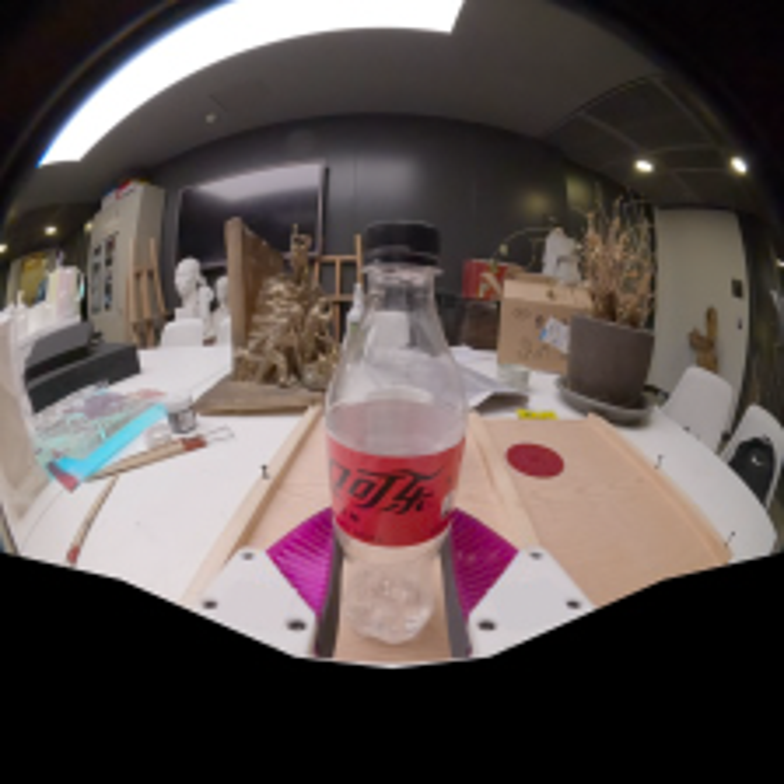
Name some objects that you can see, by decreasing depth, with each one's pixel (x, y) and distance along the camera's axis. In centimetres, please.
- black television: [271, 201], 205.1 cm
- white plaster bust: [194, 292], 204.0 cm
- white chair: [183, 330], 161.0 cm
- cardboard box: [530, 302], 82.3 cm
- brown sculpture: [292, 341], 56.0 cm
- brown plant pot: [607, 362], 50.8 cm
- small glass jar: [180, 407], 41.9 cm
- red round coaster: [533, 460], 39.5 cm
- wooden tray: [614, 523], 25.6 cm

